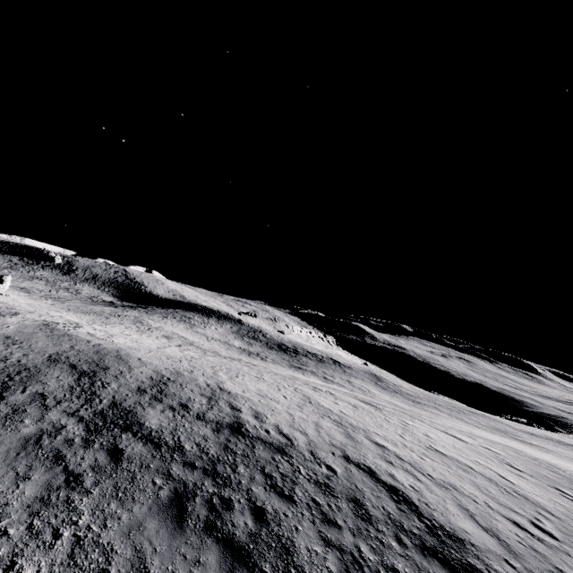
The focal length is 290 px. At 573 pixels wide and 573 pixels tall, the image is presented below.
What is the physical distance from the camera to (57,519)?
560 cm

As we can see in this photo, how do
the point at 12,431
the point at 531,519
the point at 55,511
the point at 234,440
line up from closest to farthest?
the point at 55,511, the point at 12,431, the point at 234,440, the point at 531,519

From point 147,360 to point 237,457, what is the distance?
8.36 m

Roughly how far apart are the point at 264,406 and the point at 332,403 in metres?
6.38

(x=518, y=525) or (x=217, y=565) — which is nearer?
(x=217, y=565)

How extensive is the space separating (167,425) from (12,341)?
855 cm

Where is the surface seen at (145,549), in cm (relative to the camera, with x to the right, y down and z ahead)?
(-272, 508, 554)

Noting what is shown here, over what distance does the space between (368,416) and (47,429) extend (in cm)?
1547

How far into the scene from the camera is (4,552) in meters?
4.81

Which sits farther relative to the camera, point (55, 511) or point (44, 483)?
point (44, 483)

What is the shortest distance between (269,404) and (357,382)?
43.1 m

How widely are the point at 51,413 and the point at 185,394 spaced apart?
183 inches

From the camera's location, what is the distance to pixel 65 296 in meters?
66.8

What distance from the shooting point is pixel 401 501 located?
9.05 metres

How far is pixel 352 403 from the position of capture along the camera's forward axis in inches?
796

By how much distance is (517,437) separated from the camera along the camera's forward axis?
4219 centimetres

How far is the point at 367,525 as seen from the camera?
25.0ft

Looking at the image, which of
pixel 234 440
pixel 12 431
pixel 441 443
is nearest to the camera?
pixel 12 431

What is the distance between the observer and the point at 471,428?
38844 millimetres

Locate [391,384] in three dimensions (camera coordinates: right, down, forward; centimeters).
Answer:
(2224, 2072, 6056)

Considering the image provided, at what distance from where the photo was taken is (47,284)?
7788 centimetres

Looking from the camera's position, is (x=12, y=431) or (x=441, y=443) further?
(x=441, y=443)

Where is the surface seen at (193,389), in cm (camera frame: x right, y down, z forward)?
(-420, 464, 1298)
